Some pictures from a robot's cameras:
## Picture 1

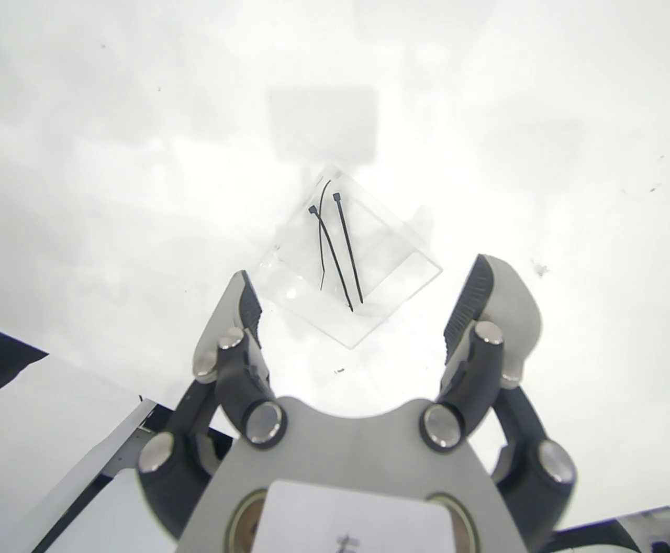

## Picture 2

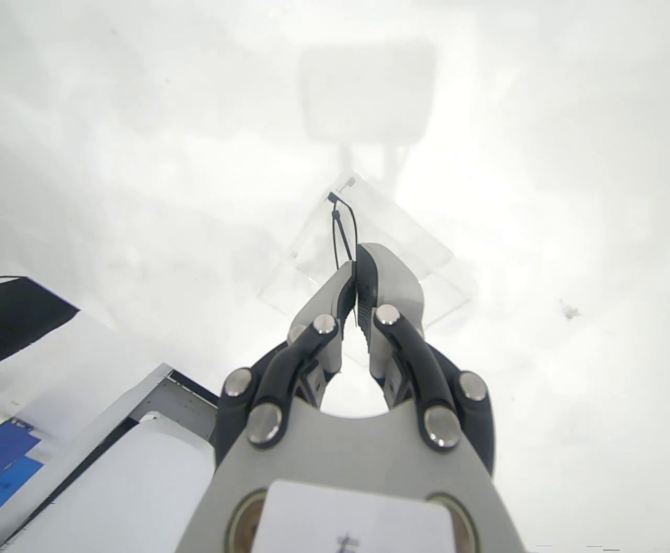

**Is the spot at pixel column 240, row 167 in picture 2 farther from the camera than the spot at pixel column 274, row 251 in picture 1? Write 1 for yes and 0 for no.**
0

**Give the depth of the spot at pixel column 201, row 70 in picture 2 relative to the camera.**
Approximately 129 mm

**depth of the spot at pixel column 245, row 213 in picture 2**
Approximately 170 mm

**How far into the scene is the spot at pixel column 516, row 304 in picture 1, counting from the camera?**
Approximately 80 mm

